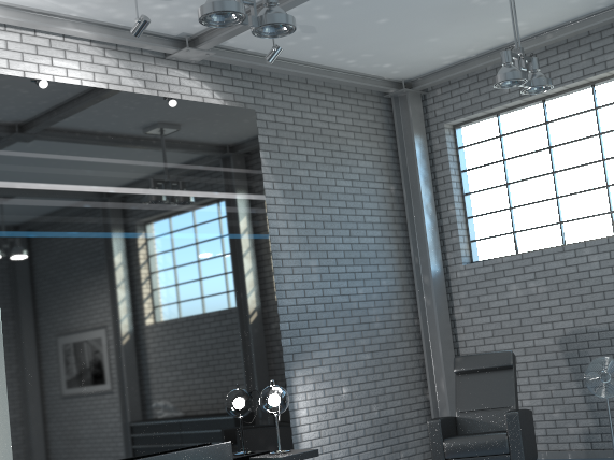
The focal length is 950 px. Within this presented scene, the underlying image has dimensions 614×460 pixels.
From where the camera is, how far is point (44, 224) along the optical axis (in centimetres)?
699

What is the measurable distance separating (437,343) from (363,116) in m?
2.46

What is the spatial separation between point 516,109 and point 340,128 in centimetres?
179

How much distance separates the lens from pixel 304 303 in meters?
8.82

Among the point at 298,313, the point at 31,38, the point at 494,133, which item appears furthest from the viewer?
the point at 494,133

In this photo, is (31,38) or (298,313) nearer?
(31,38)

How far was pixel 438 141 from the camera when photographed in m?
10.0

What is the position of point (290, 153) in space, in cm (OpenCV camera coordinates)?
(-15, -72, 904)

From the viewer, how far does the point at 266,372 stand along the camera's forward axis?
8160 millimetres

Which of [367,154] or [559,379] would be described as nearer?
[559,379]

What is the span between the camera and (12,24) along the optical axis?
7092 millimetres

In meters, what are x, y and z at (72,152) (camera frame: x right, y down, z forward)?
(-1.74, -0.58, 7.26)

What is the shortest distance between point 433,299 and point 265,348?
7.30 ft

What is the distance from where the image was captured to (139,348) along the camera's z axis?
7340mm

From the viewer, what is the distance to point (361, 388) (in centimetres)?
914

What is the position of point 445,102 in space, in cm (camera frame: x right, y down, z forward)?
(145, -133, 995)

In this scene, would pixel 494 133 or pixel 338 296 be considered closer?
pixel 338 296

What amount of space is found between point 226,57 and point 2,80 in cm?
205

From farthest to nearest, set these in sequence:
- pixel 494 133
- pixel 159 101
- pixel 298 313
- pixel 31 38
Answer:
1. pixel 494 133
2. pixel 298 313
3. pixel 159 101
4. pixel 31 38

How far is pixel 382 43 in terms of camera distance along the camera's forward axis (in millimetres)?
8731

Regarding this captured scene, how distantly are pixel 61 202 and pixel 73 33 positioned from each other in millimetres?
1314

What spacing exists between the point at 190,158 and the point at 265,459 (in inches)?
99.8

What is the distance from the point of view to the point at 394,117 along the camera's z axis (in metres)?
10.1
